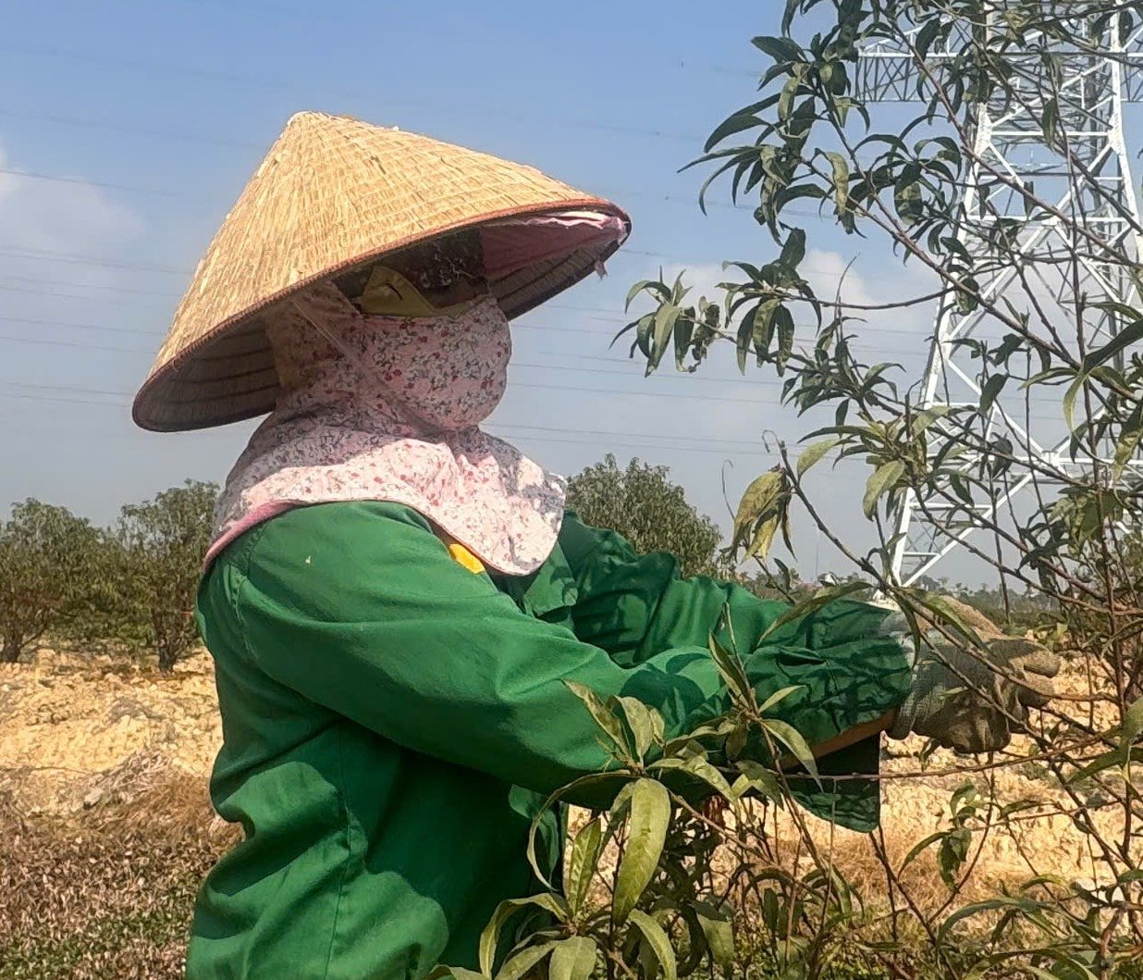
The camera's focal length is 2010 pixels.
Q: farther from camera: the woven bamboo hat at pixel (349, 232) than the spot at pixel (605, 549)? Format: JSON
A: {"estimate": false}
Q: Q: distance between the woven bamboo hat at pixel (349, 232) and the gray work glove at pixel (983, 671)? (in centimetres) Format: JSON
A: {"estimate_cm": 60}
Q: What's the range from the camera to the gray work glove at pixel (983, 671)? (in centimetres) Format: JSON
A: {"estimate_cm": 152}
